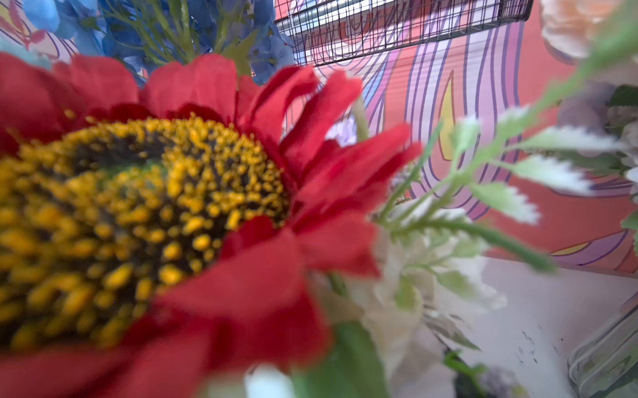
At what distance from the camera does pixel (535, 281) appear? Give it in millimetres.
402 millimetres.

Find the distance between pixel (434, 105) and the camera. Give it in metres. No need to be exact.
0.43 metres.

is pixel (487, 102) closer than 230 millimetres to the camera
No.

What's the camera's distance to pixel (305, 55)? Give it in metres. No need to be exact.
0.49 metres.

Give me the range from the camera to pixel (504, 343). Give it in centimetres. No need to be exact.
33 centimetres.

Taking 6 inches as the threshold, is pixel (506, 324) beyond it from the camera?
Yes.

